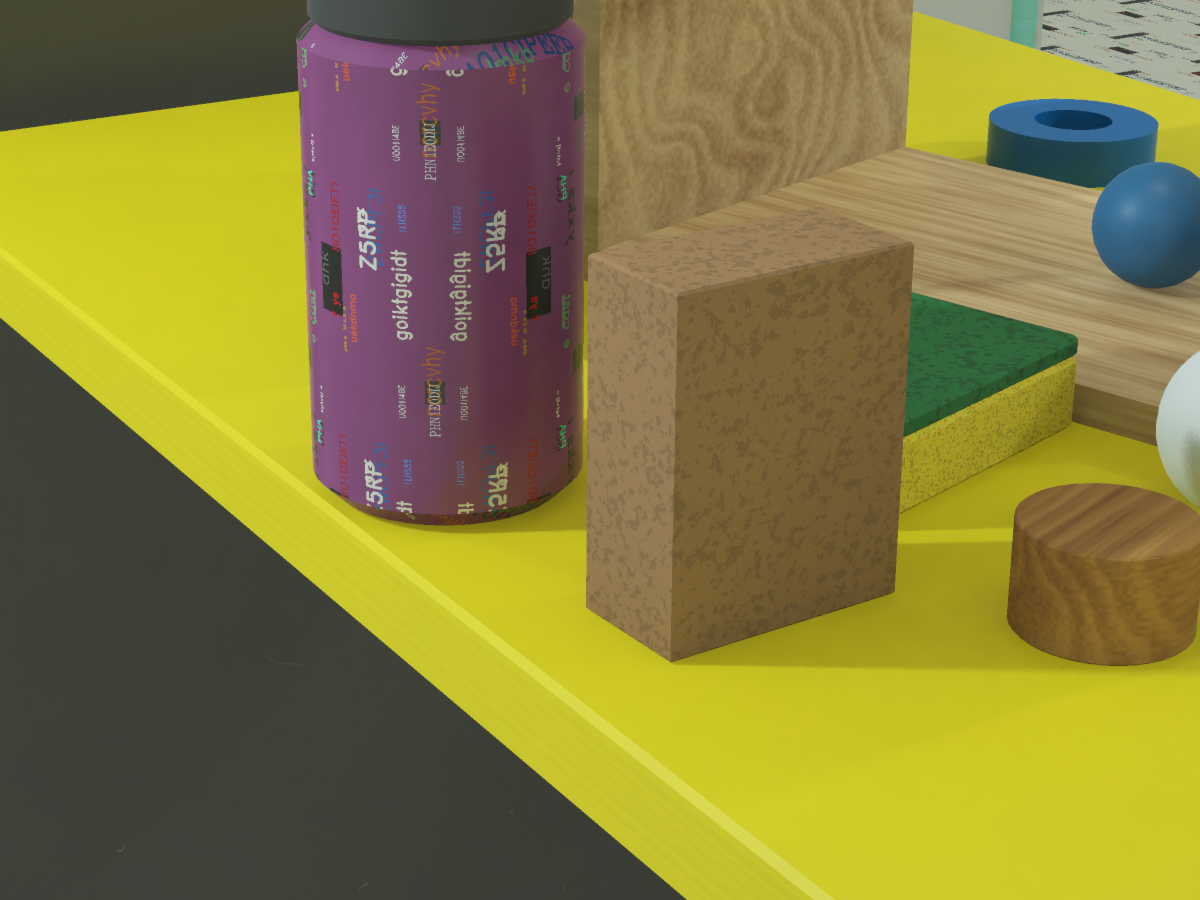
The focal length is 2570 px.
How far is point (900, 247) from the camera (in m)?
0.642
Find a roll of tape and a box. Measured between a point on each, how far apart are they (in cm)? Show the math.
Roll of tape: at (1070, 139), depth ≈ 103.2 cm
Box: at (744, 427), depth ≈ 63.1 cm
Difference across the image ≈ 19.5 cm
Depth difference = 103.2 - 63.1 = 40.1 cm
Distance = √(difference across the image² + depth difference²) = √(19.5² + 40.1²) = 44.6 cm
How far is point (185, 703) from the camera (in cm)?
129.2
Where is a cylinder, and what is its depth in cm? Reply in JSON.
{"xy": [1105, 574], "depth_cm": 63.4}
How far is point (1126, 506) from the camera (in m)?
0.662
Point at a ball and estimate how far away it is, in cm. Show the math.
Location: (1150, 225)
Opposite edges: (1146, 163), (1146, 287)
Size in pixels = 287 - 163 = 124 px
Actual size ≈ 4.2 cm
Distance = focal length × actual size / size in pixels = 2570 × 4.2 / 124 = 87.0 cm
